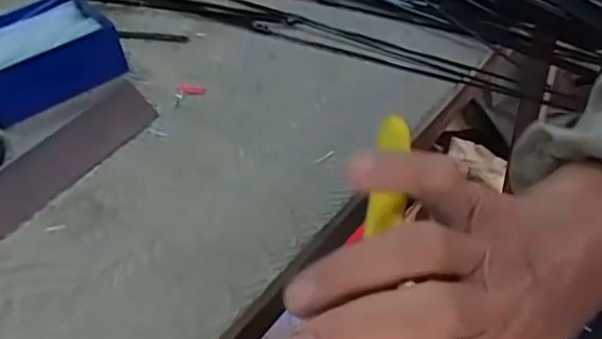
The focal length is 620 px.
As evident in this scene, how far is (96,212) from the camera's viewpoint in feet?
1.47

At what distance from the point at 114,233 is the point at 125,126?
10.5 cm

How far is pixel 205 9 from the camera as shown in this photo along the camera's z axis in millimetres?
625

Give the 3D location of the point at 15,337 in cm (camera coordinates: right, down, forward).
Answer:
(-16.0, 9.6, 38.2)

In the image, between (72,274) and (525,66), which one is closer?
(72,274)

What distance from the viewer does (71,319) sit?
1.269ft

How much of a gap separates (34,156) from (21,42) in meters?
0.13

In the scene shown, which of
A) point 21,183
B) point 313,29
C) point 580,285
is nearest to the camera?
point 580,285

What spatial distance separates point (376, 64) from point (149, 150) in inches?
7.94

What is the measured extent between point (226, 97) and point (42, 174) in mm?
147

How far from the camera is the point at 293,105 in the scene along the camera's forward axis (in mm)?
506

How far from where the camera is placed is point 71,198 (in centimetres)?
45.9

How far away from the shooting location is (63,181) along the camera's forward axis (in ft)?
1.54

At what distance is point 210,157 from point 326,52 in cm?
15.5

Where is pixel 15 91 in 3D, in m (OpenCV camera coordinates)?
(-0.214, -0.060, 0.510)

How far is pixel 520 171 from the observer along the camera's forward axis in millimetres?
304

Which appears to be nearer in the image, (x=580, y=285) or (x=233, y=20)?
(x=580, y=285)

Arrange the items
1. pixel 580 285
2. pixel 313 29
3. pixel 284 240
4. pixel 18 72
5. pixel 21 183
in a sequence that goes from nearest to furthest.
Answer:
pixel 580 285, pixel 284 240, pixel 21 183, pixel 18 72, pixel 313 29

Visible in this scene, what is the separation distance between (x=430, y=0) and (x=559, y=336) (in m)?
0.43

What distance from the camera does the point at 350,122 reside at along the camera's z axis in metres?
0.49

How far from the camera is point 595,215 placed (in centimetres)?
24.5

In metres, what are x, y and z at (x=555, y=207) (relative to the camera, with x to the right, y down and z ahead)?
(0.105, 0.016, 0.242)

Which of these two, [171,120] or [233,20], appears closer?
[171,120]
